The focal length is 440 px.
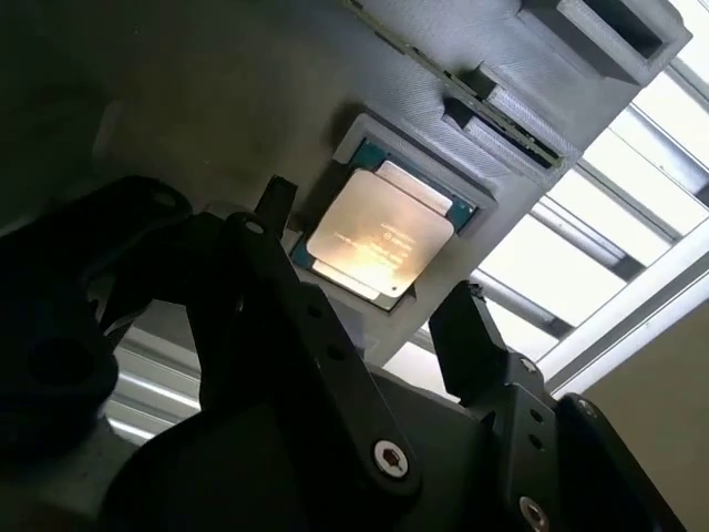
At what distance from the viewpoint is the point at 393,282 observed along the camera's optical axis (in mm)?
163

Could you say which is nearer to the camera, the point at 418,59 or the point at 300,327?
the point at 300,327

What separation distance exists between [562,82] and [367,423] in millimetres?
128

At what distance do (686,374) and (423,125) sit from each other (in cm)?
21.4

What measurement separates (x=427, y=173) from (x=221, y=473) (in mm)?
114

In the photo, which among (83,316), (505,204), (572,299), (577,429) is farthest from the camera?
(572,299)

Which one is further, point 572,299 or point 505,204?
point 572,299

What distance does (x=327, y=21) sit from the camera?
13.1 centimetres

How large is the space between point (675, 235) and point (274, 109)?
0.552 ft

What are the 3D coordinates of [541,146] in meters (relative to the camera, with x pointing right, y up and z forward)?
(0.055, 0.035, 0.128)

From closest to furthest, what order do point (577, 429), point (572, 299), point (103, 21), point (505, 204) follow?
1. point (577, 429)
2. point (103, 21)
3. point (505, 204)
4. point (572, 299)

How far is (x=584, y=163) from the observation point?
16.3 cm

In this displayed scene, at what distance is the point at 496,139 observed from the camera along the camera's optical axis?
126 mm

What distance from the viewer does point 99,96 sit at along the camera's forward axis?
0.141m

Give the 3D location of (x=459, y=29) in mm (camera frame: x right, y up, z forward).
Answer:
(32, 72, 132)

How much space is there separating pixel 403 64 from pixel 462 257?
0.075 metres

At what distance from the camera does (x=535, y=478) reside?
0.075 m

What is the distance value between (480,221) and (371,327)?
6.7cm

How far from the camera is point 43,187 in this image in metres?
0.157

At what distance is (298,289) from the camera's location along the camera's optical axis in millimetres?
92

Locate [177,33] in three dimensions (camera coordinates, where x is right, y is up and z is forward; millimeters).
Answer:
(-53, 70, 132)

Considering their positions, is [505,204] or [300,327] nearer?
[300,327]

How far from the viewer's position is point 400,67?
0.451 feet
